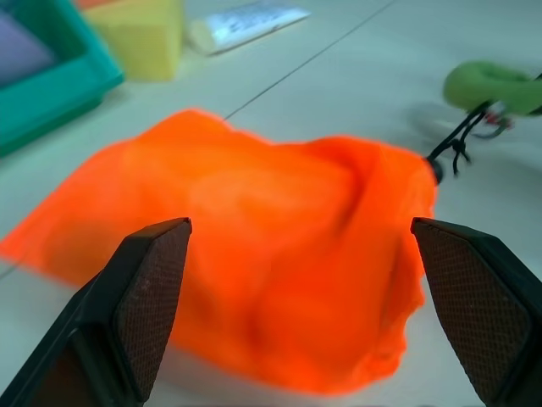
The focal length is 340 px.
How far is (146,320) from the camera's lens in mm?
70

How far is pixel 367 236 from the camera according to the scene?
113 mm

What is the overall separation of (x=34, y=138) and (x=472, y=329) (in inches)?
11.15

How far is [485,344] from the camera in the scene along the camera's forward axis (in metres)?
0.07

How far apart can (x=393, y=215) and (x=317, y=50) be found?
296 mm

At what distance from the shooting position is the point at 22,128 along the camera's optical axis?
213mm

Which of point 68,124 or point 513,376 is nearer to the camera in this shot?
point 513,376

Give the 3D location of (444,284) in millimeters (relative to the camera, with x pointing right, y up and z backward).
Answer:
(45, -21, -86)

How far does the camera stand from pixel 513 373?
6.2 centimetres

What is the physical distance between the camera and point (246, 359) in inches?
4.10

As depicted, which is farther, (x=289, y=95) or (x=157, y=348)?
(x=289, y=95)

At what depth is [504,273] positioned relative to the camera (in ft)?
0.22

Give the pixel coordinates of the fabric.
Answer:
[254, 272]

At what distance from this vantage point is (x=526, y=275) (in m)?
0.07

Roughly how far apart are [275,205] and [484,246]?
0.249ft

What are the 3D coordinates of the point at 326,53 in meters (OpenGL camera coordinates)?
(0.059, 0.161, -0.353)

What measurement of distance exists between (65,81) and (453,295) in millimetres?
261

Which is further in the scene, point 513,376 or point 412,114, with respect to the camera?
point 412,114
